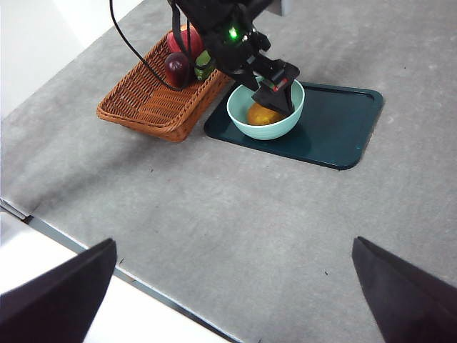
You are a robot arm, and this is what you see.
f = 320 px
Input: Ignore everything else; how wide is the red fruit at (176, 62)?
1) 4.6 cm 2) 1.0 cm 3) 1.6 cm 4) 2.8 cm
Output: 1) 4.6 cm
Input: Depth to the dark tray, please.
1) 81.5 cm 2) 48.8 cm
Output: 2) 48.8 cm
